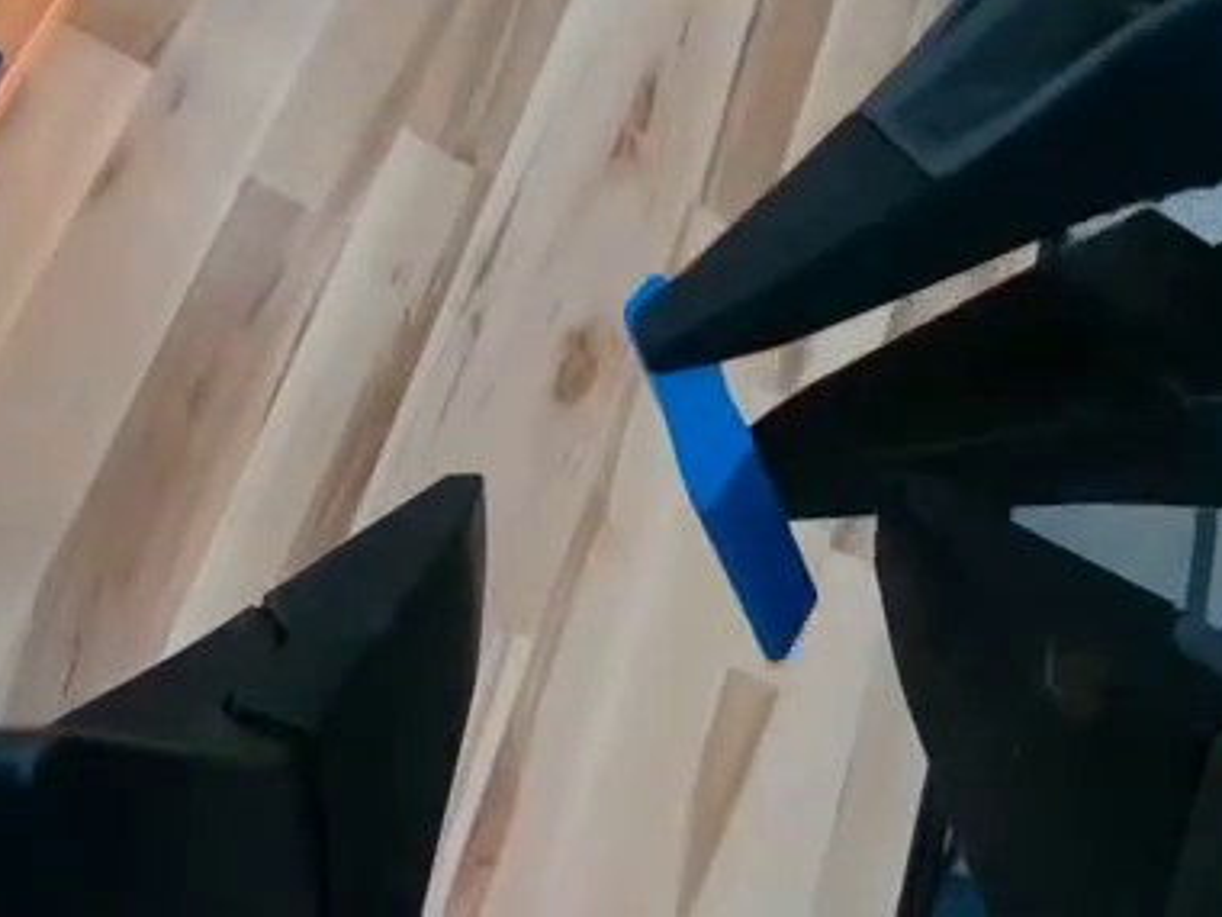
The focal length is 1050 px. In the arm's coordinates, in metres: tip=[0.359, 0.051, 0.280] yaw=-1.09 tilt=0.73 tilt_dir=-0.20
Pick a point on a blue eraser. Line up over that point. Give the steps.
Blue eraser: pixel (731, 487)
Spot straight below the gripper: (701, 529)
Error right in the picture ≈ 0.000 m
Error up in the picture ≈ 0.004 m
Picture right, in the arm's axes = (cos(yaw), sin(yaw)) = (cos(-1.09), sin(-1.09)) = (0.462, -0.887)
Picture up, in the arm's axes = (-sin(yaw), cos(yaw)) = (0.887, 0.462)
Move = error right × picture right + error up × picture up = 0.000 × (0.462, -0.887) + 0.004 × (0.887, 0.462) = (0.004, 0.002) m
New position = tip + move = (0.359, 0.051) + (0.004, 0.002) = (0.363, 0.053) m
Distance to move = √(0.004² + 0.002²) = 0.004 m
Lined up before moving (within 0.02 m)? 0.004 < 0.02, so yes
